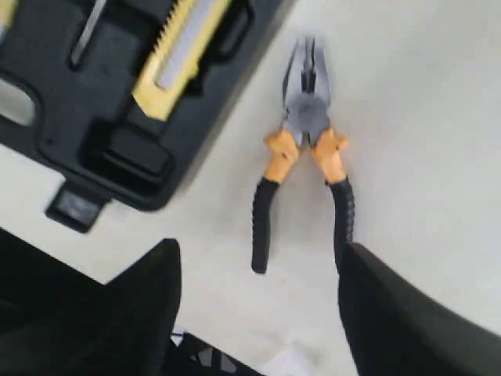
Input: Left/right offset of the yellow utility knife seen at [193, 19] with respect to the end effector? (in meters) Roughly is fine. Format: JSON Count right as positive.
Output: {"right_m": -0.03}
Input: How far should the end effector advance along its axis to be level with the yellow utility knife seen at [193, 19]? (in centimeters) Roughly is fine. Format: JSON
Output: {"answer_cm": 11}
